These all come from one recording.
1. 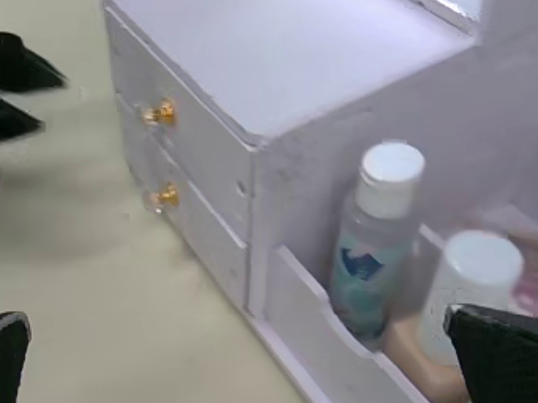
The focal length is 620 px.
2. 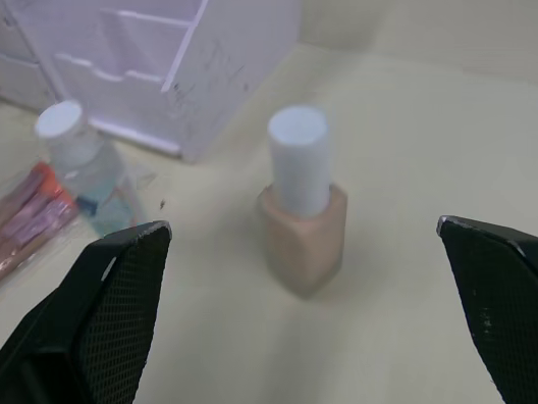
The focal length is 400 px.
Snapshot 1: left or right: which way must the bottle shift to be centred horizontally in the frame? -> left
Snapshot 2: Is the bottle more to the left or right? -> left
